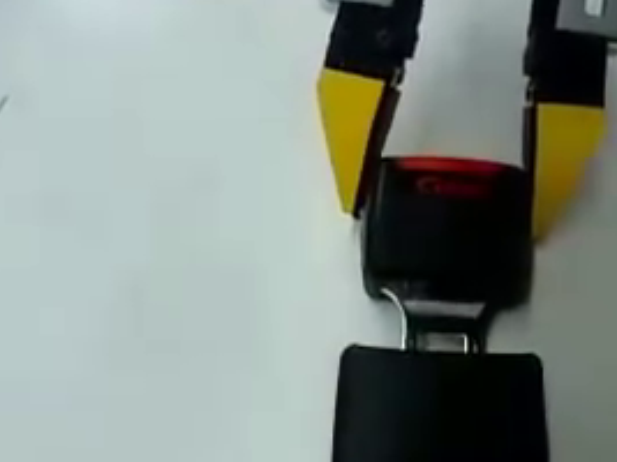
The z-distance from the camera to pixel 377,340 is 5.9 in.
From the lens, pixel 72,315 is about 7.1 in away.
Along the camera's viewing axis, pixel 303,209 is 7.3 in out.
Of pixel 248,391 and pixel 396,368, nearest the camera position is pixel 396,368.
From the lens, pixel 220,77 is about 9.7 in away.
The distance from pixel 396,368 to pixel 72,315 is 5.4 in.
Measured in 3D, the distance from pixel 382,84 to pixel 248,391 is 4.1 in.
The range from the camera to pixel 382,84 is 5.9 in.
